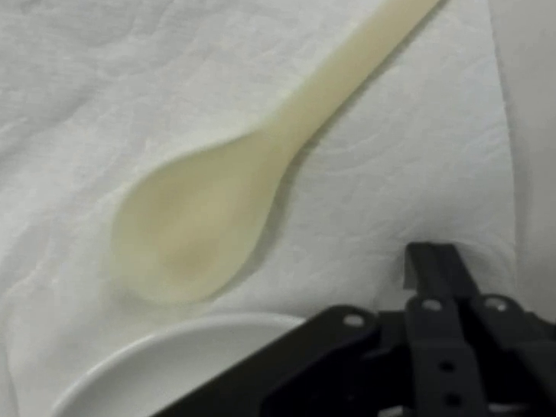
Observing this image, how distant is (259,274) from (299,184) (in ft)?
0.10

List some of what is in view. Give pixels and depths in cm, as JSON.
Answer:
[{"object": "pale spoon", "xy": [184, 231], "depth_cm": 16.0}, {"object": "white napkin", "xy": [32, 86], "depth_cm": 15.1}, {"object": "saucer", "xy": [169, 361], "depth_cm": 16.5}]

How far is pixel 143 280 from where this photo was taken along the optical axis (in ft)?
0.53

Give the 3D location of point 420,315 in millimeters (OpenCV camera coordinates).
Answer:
(32, 24, 122)

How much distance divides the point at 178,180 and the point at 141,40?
38mm

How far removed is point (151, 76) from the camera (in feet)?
0.50

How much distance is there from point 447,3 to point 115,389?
14.5cm

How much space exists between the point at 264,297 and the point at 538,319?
0.256ft

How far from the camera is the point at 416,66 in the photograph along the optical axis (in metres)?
0.16

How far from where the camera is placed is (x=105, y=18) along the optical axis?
0.491 feet

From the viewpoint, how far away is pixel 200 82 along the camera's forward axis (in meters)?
0.15

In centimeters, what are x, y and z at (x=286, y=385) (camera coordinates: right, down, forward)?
(0.2, 3.1, 10.0)

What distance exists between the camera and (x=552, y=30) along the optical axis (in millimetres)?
156

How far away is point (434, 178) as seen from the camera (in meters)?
0.16

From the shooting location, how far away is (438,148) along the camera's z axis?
16.1cm
